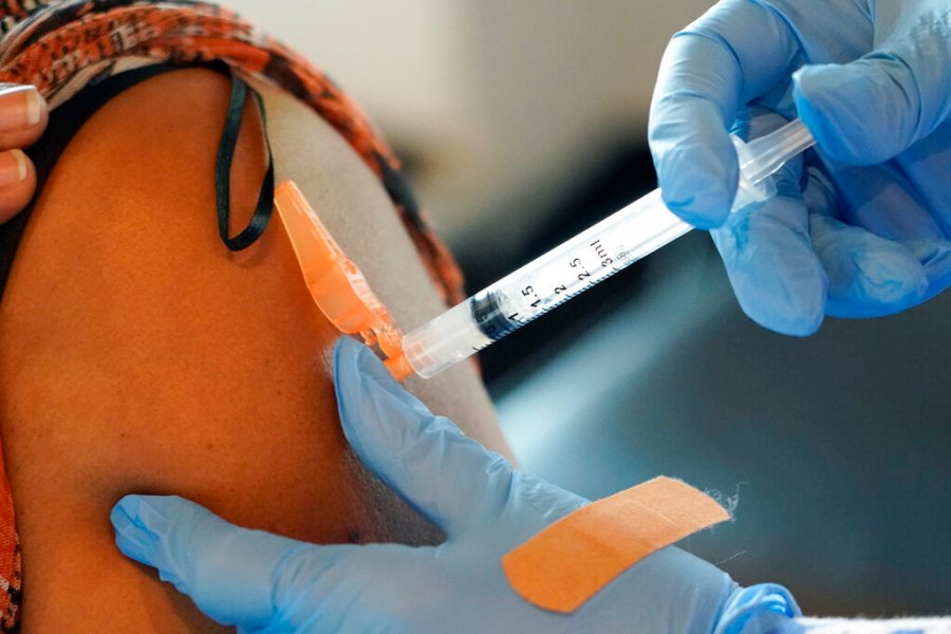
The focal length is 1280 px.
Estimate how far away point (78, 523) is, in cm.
30.3
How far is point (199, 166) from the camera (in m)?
0.341
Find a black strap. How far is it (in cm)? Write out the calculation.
Position in the image: (225, 169)
Opposite edges: (229, 68), (244, 247)
Apparent span = sqrt((244 - 229)^2 + (247 - 68)^2) = 180 px
Physical span: about 4.8 cm
Depth = focal length * physical span / apparent span = 1280 * 4.8 / 180 = 34.1 cm
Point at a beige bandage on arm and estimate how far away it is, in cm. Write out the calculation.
Position in the image: (605, 542)
Opposite edges: (513, 586), (707, 496)
Apparent span = sqrt((707 - 513)^2 + (586 - 496)^2) = 214 px
Physical span: about 5.2 cm
Depth = focal length * physical span / apparent span = 1280 * 5.2 / 214 = 31.1 cm
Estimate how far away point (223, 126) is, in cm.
35.3
